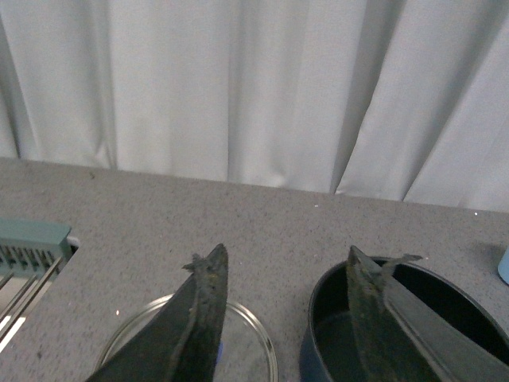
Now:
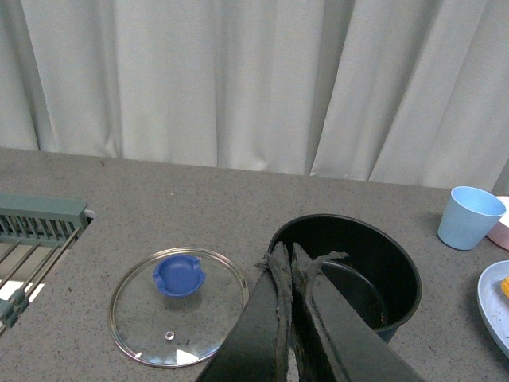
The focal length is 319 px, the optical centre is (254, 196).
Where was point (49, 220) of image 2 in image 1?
[24, 249]
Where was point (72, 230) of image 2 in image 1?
[52, 260]
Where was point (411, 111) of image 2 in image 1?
[465, 121]
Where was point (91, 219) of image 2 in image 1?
[75, 248]
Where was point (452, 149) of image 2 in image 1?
[507, 166]
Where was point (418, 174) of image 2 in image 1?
[463, 195]
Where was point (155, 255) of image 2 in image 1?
[154, 304]
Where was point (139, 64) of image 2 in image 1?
[137, 58]
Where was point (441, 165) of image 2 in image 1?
[490, 184]
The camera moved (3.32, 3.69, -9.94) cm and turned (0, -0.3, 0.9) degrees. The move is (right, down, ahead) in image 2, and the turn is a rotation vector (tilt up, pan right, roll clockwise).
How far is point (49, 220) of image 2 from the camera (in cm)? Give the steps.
Same point in image 1: (24, 249)
Lens distortion: small
Without the rotation = (24, 249) rotated by (0, 0.3, -0.9) degrees = (27, 252)
Disparity in y = 252 − 220 = 32 px
Pixels from centre = 252 − 196 = 56 px
Depth = (focal length × move down − pixels from centre × move ahead) / disparity = (319 × 3.69 − 56 × (-9.94)) / 32 = (1177.11 − (-556.64)) / 32 = 1733.75 / 32 = 54.2 cm
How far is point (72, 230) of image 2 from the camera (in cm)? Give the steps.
Same point in image 1: (52, 260)
Lens distortion: small
Without the rotation = (52, 260) rotated by (0, 0.3, -0.9) degrees = (55, 263)
Disparity in y = 263 − 230 = 33 px
Pixels from centre = 263 − 196 = 67 px
Depth = (focal length × move down − pixels from centre × move ahead) / disparity = (319 × 3.69 − 67 × (-9.94)) / 33 = (1177.11 − (-665.98)) / 33 = 1843.09 / 33 = 55.9 cm
